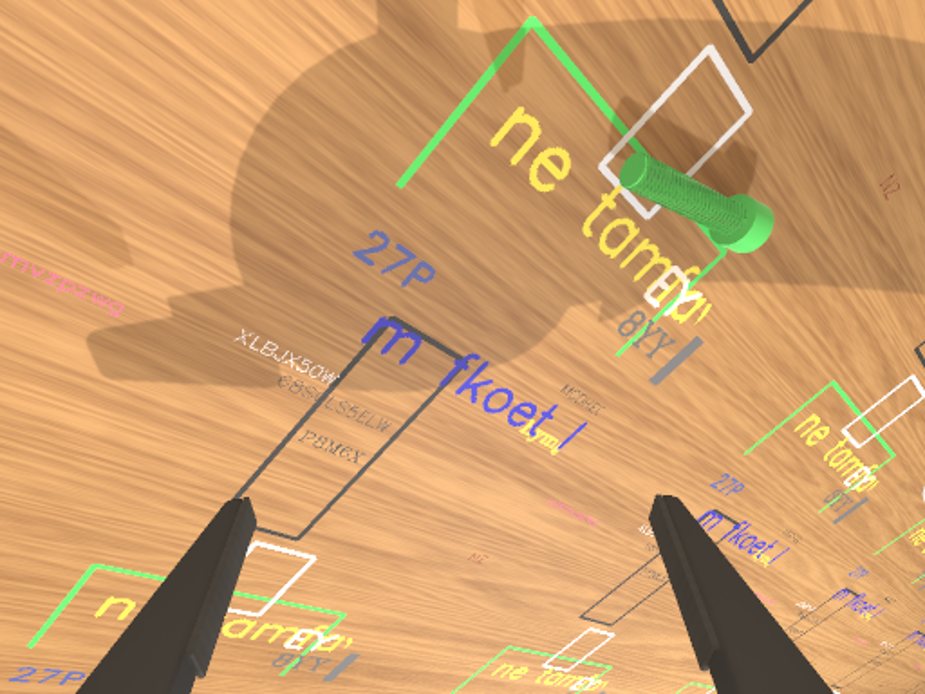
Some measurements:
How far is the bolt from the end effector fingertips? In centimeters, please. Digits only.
10.5
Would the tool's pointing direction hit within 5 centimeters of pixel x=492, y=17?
No.
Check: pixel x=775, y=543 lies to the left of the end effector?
No.
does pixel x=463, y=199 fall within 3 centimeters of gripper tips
No.
